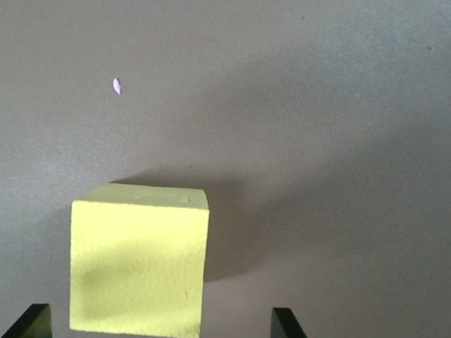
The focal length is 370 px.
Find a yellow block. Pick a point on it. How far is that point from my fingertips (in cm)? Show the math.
Where the fingertips would meet: pixel (161, 326), depth ~ 16.4 cm
Yellow block: pixel (138, 236), depth ~ 16.3 cm
Forward = object depth - fingertip depth = 16.3 - 16.4 = -0.1 cm
Right of the fingertips ~ -1.0 cm
Down from the fingertips ~ -4.0 cm
Distance = sqrt(forward**2 + right**2 + down**2) = sqrt((-0.1)**2 + (-1.0)**2 + (-4.0)**2) = 4.1 cm
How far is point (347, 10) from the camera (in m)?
0.205
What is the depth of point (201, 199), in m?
0.186
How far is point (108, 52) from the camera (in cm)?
21.4
